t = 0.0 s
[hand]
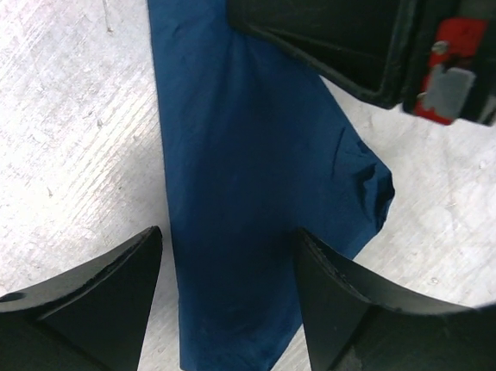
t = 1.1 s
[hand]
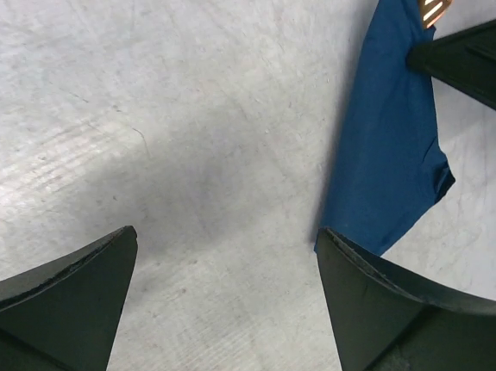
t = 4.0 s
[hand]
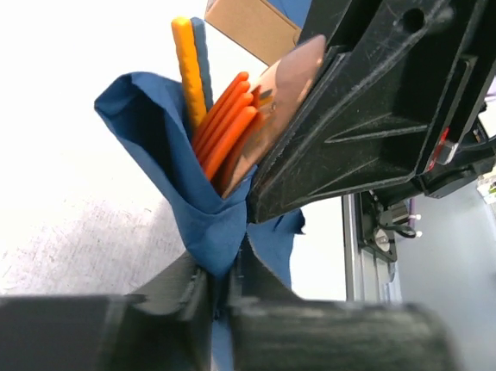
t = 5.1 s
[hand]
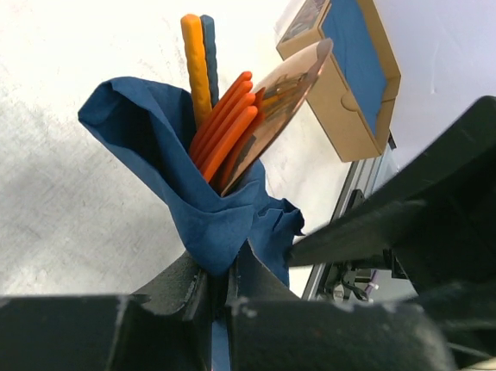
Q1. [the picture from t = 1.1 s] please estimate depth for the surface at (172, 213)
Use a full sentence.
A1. The distance from the camera to the surface at (172, 213) is 21.5 cm.

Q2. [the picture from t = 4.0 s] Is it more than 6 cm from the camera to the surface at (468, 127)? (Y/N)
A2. Y

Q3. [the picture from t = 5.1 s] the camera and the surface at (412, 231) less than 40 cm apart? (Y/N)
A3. Y

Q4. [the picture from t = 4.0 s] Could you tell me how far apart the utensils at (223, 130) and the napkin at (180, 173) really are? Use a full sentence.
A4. The direct distance between the utensils at (223, 130) and the napkin at (180, 173) works out to 1.7 cm.

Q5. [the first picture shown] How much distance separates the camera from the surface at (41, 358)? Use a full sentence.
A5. Looking through the camera, the surface at (41, 358) is about 5.9 cm away.

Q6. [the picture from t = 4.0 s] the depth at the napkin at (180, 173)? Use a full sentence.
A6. The napkin at (180, 173) lies at roughly 9.0 cm from the camera.

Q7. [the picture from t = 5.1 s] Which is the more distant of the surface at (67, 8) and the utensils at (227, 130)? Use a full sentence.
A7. Of the pair the surface at (67, 8) and the utensils at (227, 130), the one farther out is the surface at (67, 8).

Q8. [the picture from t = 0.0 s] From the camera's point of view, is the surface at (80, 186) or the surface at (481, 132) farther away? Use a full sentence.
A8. Out of the surface at (481, 132) and the surface at (80, 186), the one further from the camera is the surface at (481, 132).

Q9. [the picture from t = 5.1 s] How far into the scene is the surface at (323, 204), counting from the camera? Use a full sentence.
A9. In camera coordinates, the surface at (323, 204) has a depth of 47.9 cm.

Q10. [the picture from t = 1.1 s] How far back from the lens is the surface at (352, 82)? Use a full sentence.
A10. The z-distance from the camera to the surface at (352, 82) is 25.9 cm.

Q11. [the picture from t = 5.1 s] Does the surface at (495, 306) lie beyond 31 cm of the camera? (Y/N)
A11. N

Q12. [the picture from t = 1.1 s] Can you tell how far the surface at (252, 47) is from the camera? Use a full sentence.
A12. The z-distance from the camera to the surface at (252, 47) is 22.9 cm.

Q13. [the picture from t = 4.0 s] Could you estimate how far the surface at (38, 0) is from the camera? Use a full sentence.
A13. Measured from the camera, the surface at (38, 0) is 26.1 cm away.

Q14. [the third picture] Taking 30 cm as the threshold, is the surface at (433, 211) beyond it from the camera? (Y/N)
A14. Y

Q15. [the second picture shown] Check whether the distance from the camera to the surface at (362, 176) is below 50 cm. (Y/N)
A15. Y

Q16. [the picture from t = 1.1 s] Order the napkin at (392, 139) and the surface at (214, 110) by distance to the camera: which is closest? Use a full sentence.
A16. Out of the napkin at (392, 139) and the surface at (214, 110), closest to the camera is the surface at (214, 110).

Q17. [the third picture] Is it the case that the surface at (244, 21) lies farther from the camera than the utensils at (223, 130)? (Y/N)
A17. Y

